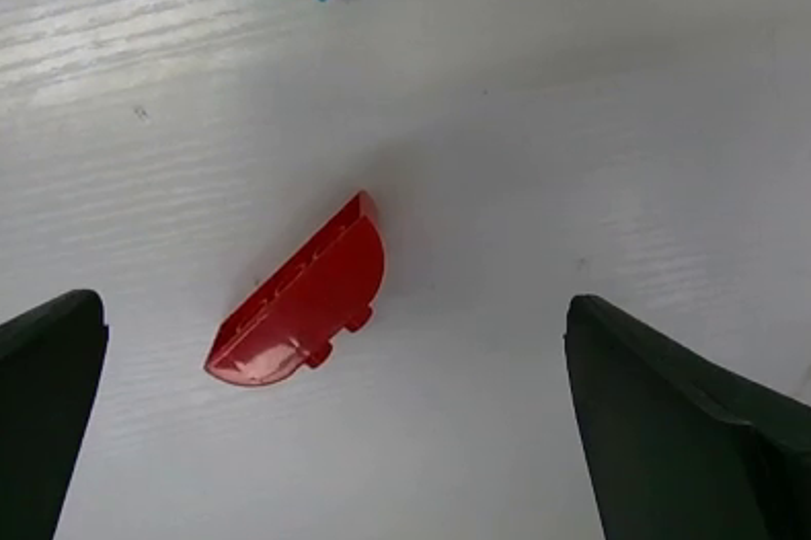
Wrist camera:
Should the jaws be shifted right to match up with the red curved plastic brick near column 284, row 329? Nope.
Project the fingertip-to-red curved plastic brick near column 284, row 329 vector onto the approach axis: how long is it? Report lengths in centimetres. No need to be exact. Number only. 4
